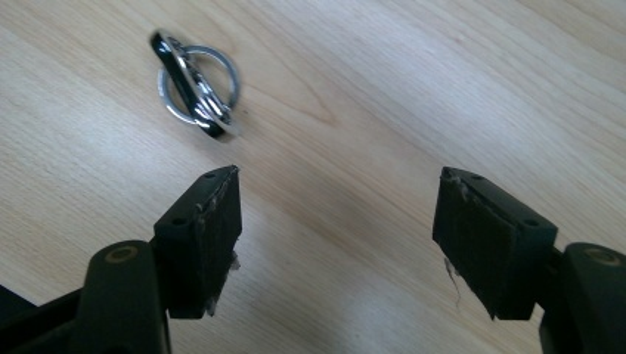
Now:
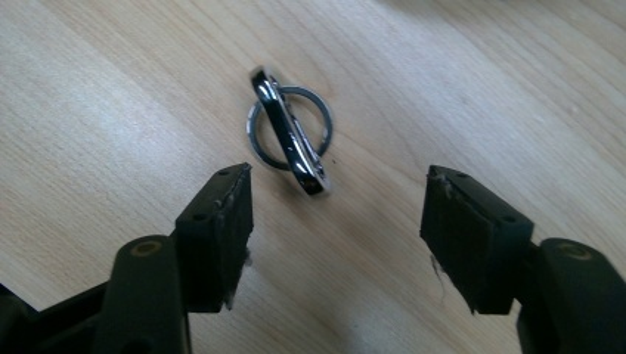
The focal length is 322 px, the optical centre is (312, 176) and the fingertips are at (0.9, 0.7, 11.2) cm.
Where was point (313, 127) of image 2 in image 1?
[221, 82]
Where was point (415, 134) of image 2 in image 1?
[317, 78]
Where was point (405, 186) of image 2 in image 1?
[314, 126]
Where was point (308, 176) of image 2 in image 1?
[211, 123]
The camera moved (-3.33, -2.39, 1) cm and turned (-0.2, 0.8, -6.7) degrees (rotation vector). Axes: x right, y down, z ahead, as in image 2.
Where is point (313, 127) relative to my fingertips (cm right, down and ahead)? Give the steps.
In image 1: (221, 82)
Lens distortion: small
With the camera's turn undone = (221, 82) rotated by (0.2, -0.8, 6.7) degrees = (228, 70)
Disparity in x = 228 - 313 = -85 px
Pixels from centre = 228 - 312 = -84 px
Depth = (focal length * move right - pixels from centre * move ahead) / disparity = (322 * (-3.33) - (-84) * 1) / (-85) = (-1072.26 - (-84)) / (-85) = -988.26 / (-85) = 11.6 cm
Right of the camera = (x - centre x) * depth / focal length = (313 - 312) * 11.6 / 322 = 0.0 cm
Down from the camera = (y - centre y) * depth / focal length = (127 - 176) * 11.6 / 322 = -1.8 cm
From the fingertips = (right, down, depth) - fingertips = (0.0, -1.8, 11.6) - (0.9, 0.7, 11.2) = (-0.9, -2.5, 0.4) cm
If I closed now, would that point be between the fingertips? no
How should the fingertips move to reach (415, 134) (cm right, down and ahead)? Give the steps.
In image 1: (317, 78)
Lens distortion: small
With the camera's turn undone = (317, 78) rotated by (0.2, -0.8, 6.7) degrees = (324, 78)
Disparity in x = 324 - 415 = -91 px
Pixels from centre = 324 - 312 = 12 px
Depth = (focal length * move right - pixels from centre * move ahead) / disparity = (322 * (-3.33) - 12 * 1) / (-91) = (-1072.26 - 12) / (-91) = -1084.26 / (-91) = 11.9 cm
Right of the camera = (x - centre x) * depth / focal length = (415 - 312) * 11.9 / 322 = 3.8 cm
Down from the camera = (y - centre y) * depth / focal length = (134 - 176) * 11.9 / 322 = -1.6 cm
From the fingertips = (right, down, depth) - fingertips = (3.8, -1.6, 11.9) - (0.9, 0.7, 11.2) = (2.9, -2.3, 0.7) cm
If I closed now, would that point be between the fingertips? no
